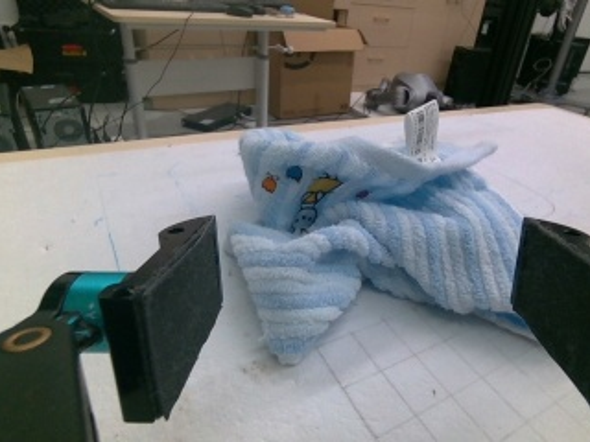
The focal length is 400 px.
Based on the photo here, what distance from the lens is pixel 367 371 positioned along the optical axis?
17.4cm

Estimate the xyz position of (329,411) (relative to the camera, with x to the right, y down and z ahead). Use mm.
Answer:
(14, 76, 158)

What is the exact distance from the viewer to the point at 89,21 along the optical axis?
2.26 m

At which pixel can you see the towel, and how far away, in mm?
[371,229], 213 mm

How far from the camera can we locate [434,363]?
17.8 cm

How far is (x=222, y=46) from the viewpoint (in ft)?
6.99

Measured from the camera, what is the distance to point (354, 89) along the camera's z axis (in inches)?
110.96

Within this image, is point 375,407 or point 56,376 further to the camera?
point 375,407

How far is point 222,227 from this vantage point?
0.878 ft

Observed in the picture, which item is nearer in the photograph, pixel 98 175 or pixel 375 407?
pixel 375 407

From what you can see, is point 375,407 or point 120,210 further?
point 120,210

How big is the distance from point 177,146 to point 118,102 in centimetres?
224.3

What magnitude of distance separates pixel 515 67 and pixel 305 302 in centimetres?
147.3

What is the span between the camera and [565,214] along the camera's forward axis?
30.8cm

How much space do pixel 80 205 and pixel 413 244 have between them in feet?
0.73

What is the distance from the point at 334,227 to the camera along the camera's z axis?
200mm

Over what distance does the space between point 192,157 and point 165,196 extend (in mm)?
73

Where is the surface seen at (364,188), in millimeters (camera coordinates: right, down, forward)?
(40, -19, 228)
